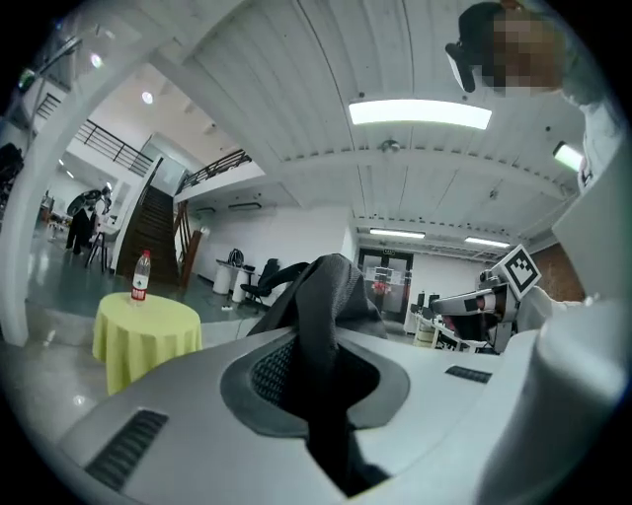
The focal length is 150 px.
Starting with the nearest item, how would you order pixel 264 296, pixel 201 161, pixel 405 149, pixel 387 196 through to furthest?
1. pixel 405 149
2. pixel 387 196
3. pixel 264 296
4. pixel 201 161

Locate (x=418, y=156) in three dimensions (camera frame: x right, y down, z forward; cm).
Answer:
(129.6, -118.7, 139.8)

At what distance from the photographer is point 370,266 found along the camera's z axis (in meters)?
5.045

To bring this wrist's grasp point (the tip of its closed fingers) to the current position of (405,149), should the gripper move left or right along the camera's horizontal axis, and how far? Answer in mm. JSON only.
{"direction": "right", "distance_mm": 1150}

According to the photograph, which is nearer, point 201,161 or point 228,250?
point 228,250

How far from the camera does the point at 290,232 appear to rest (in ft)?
11.053

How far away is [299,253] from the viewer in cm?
311.3

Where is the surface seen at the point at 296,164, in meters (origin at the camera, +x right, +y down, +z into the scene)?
(-0.234, -1.357, 2.059)

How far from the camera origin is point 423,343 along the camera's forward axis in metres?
2.619

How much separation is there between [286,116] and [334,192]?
1.647 metres

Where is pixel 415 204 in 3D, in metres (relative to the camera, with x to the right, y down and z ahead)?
(1.993, -0.938, 2.463)

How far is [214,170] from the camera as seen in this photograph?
144.80 inches

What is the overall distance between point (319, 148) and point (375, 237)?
3265mm

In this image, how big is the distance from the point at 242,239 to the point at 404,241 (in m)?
4.804

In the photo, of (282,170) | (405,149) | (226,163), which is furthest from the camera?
(226,163)

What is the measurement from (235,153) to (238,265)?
304.4 cm

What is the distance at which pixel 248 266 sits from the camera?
317.8 cm

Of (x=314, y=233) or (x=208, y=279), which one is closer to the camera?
(x=314, y=233)

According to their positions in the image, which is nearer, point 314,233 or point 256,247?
point 314,233

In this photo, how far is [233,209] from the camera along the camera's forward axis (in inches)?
151.53

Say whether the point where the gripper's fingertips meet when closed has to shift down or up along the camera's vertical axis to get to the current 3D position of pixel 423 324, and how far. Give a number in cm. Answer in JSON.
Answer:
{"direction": "down", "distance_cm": 164.3}

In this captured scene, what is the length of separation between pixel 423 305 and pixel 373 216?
2.684 m

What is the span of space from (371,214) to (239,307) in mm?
3510

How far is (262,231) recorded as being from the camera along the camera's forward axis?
374.6cm

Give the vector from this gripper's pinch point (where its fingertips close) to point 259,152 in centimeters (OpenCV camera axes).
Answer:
(-74.2, -145.6, 166.0)

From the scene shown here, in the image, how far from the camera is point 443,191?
1871 millimetres

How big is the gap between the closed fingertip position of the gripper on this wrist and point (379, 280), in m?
5.313
